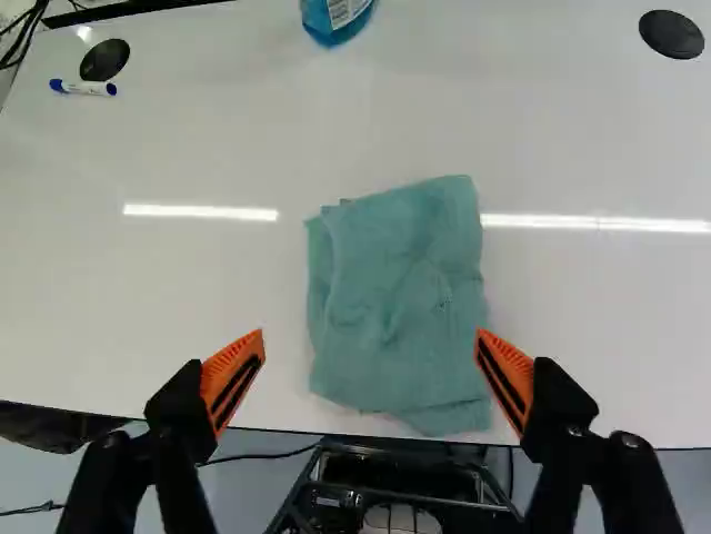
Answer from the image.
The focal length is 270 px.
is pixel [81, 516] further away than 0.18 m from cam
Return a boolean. false
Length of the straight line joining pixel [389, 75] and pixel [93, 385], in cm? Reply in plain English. Pixel [389, 75] and pixel [93, 385] sit about 51.8 cm from each other.
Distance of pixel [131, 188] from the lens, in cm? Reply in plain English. Measured from the camera, pixel [131, 188] is 34.2 cm away.
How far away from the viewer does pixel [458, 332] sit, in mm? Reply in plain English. In camera coordinates, pixel [458, 332] has a depth of 253 mm.
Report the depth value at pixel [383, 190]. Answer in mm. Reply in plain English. Pixel [383, 190] appears at a camera distance of 311 mm.
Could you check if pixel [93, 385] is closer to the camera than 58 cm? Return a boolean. true
